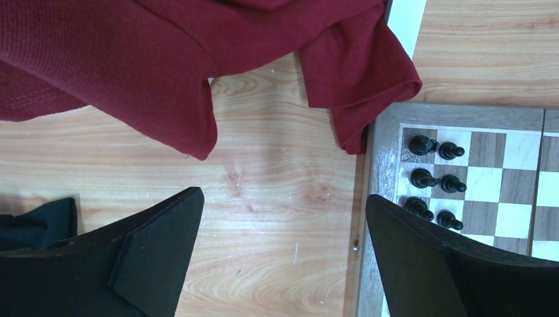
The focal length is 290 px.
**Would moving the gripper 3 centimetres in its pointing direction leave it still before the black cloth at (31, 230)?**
Yes

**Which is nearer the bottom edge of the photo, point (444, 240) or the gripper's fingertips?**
Point (444, 240)

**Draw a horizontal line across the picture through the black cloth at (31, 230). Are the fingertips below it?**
No

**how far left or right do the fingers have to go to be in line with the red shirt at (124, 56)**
Left 2 inches

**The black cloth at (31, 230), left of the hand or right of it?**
Left

